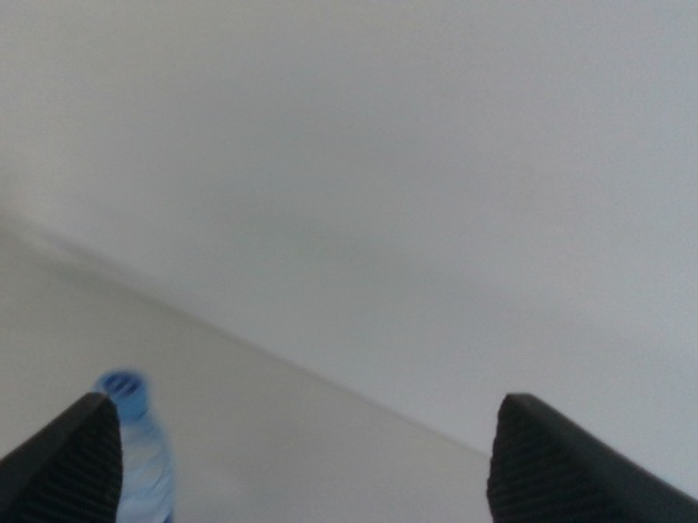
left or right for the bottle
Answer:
left
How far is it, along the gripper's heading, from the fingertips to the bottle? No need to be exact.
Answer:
approximately 0.22 m
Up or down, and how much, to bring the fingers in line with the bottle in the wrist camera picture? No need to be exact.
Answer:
down by 0.20 m
